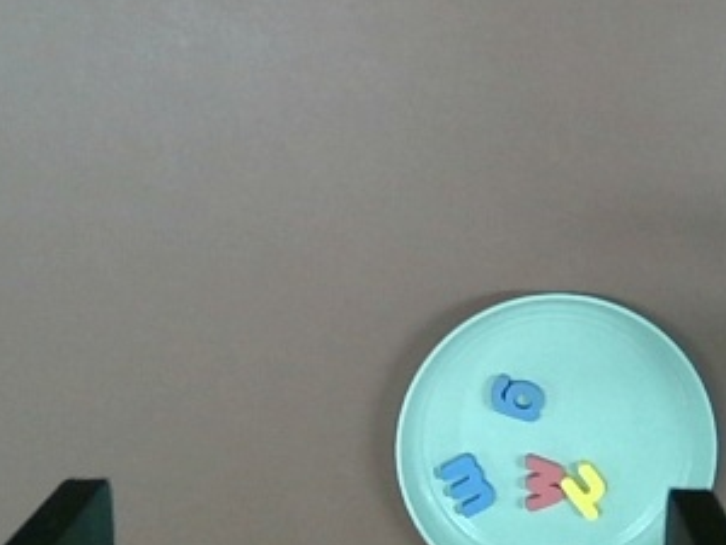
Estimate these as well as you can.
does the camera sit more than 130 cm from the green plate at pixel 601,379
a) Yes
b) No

b)

